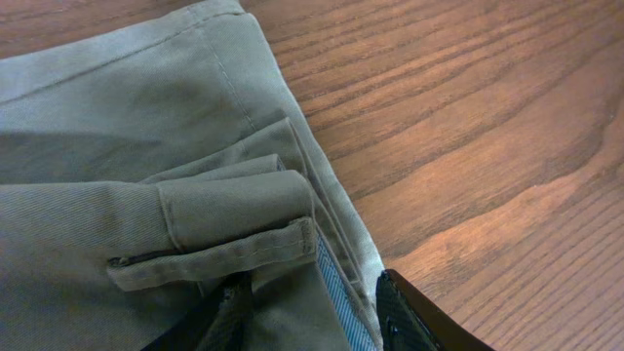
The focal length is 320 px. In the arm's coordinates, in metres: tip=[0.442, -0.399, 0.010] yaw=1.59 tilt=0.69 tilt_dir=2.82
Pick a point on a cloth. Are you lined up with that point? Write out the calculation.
Cloth: pixel (172, 190)
Spot straight below the gripper: (308, 286)
Offset right in the image ~ -0.040 m
Offset up in the image ~ 0.027 m
Image right, in the arm's axes = (cos(yaw), sin(yaw)) = (cos(1.59), sin(1.59)) = (-0.019, 1.000)
Image up, in the arm's axes = (-sin(yaw), cos(yaw)) = (-1.000, -0.019)
Move = offset right * image right + offset up * image up = -0.040 * (-0.019, 1.000) + 0.027 * (-1.000, -0.019) = (-0.026, -0.041) m
Target = tip + move = (0.442, -0.399) + (-0.026, -0.041) = (0.416, -0.440) m
Distance to move = sqrt((-0.026)**2 + (-0.041)**2) = 0.049 m
Lined up (within 0.02 m)? 0.049 >= 0.02, so no
